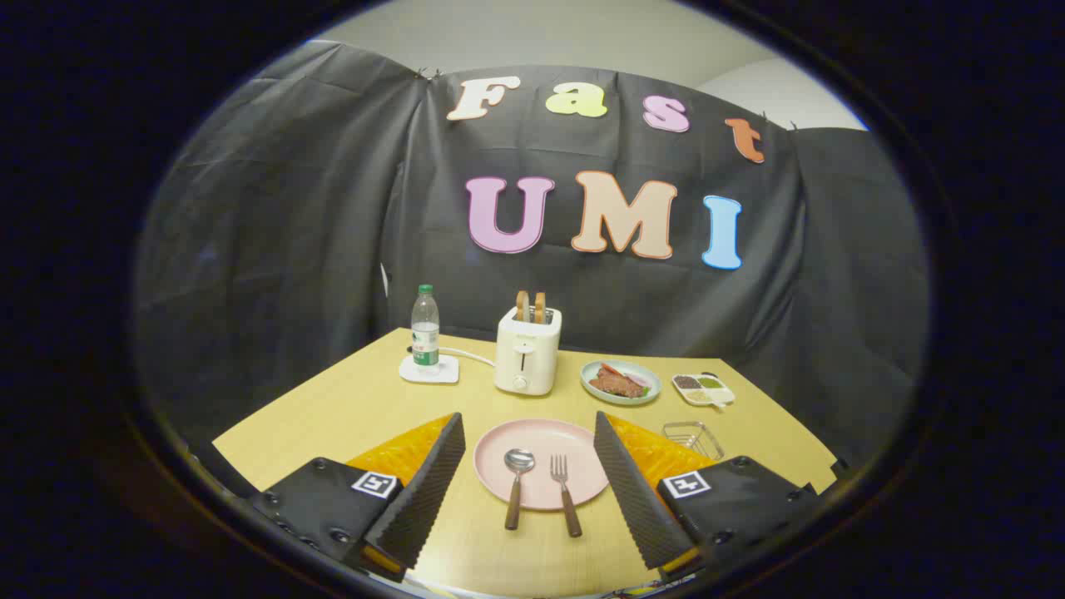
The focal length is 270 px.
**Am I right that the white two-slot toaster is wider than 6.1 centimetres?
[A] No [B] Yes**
B

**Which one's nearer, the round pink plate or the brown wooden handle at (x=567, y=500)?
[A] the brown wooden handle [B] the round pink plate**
A

